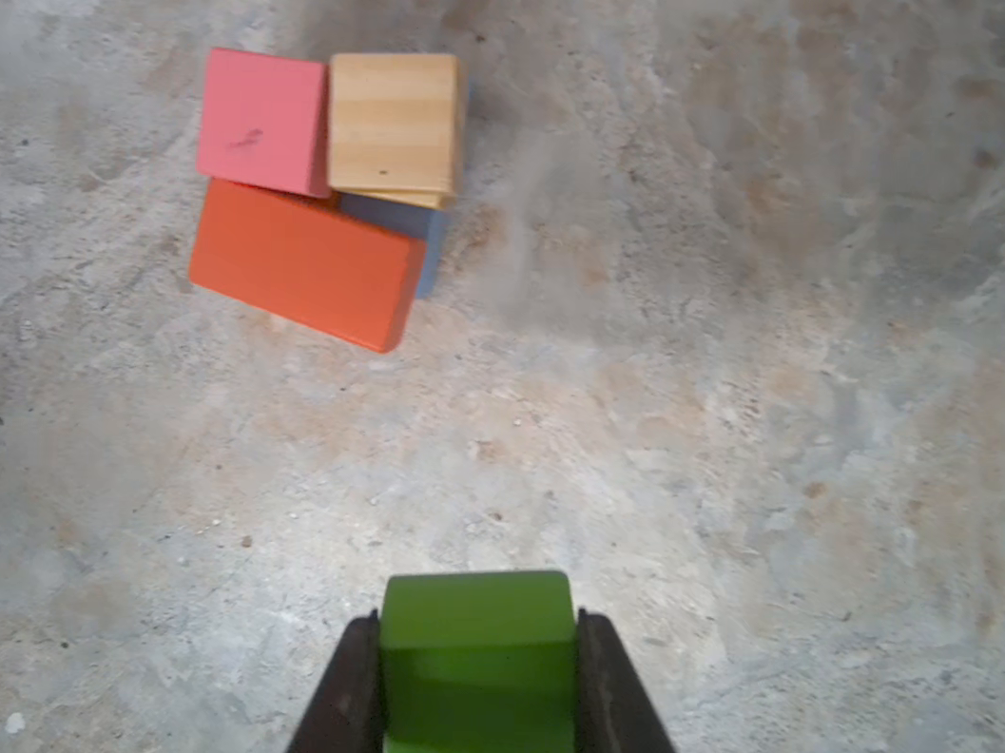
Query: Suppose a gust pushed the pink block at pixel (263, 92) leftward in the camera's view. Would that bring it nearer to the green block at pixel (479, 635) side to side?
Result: no
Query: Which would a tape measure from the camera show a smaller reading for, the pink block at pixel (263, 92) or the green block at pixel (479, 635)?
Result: the green block
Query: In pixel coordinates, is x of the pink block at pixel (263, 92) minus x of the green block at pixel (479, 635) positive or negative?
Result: negative
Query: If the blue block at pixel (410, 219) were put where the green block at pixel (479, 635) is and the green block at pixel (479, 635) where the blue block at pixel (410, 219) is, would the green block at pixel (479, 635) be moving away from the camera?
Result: yes
